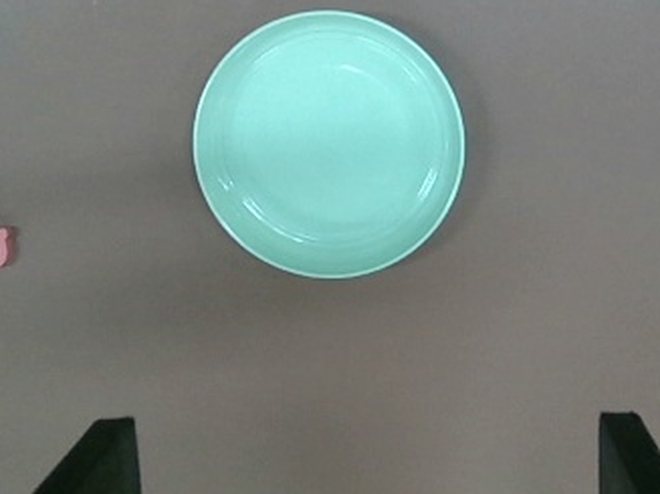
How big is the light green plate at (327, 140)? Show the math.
Actual size ≈ 19.7 cm
Opposite edges: (194, 145), (463, 145)
Apparent size = 463 - 194 = 269 px
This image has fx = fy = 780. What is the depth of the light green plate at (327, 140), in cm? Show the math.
Distance from the camera = focal length × actual size / apparent size = 780 × 19.7 / 269 = 57.1 cm
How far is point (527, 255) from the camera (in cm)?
60.9
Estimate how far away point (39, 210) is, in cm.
60.8
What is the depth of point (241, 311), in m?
0.619
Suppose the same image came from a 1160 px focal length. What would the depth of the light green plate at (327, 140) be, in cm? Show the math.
Distance from the camera = focal length × actual size / apparent size = 1160 × 19.7 / 269 = 85.0 cm
